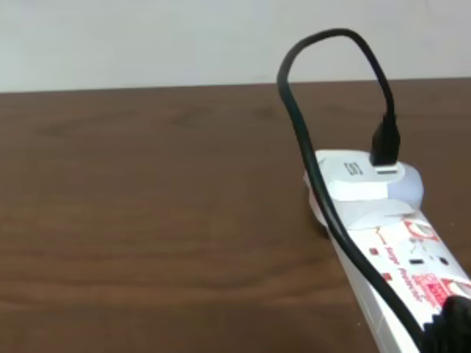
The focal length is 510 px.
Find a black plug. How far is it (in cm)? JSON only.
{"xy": [385, 145], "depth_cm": 33.9}
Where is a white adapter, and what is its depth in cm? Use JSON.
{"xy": [376, 192], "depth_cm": 32.4}
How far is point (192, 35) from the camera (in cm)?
58.5
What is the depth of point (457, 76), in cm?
60.5
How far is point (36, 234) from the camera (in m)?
0.39
